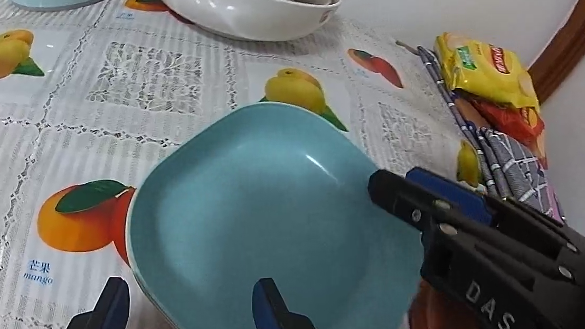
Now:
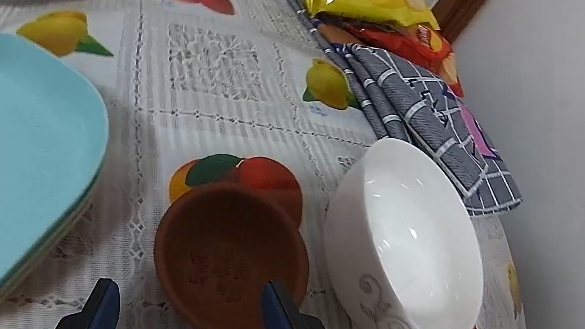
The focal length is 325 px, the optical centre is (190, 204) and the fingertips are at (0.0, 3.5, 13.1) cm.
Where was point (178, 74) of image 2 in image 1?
[391, 155]
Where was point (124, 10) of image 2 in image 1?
[339, 78]
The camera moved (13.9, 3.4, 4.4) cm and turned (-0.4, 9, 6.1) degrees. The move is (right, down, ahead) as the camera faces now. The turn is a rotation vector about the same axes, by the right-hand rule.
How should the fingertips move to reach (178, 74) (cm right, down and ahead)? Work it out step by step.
Same point in image 1: (391, 155)
Lens distortion: too large to triangulate
Depth by eye ~ 22.0 cm
Right of the camera ~ -0.8 cm
Down from the camera ~ -9.3 cm
From the fingertips = (right, down, depth) - fingertips = (-0.8, -9.3, 22.0) - (0.0, 3.5, 13.1) = (-0.8, -12.8, 8.9) cm
If I closed now, would that point be between the fingertips? no
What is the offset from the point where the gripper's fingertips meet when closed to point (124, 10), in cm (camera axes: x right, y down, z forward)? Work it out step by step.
Same point in image 1: (339, 78)
Lens distortion: too large to triangulate
Depth by eye ~ 24.2 cm
Right of the camera ~ -5.7 cm
Down from the camera ~ -16.9 cm
From the fingertips = (right, down, depth) - fingertips = (-5.7, -16.9, 24.2) - (0.0, 3.5, 13.1) = (-5.7, -20.4, 11.1) cm
If I closed now, would that point be between the fingertips? no
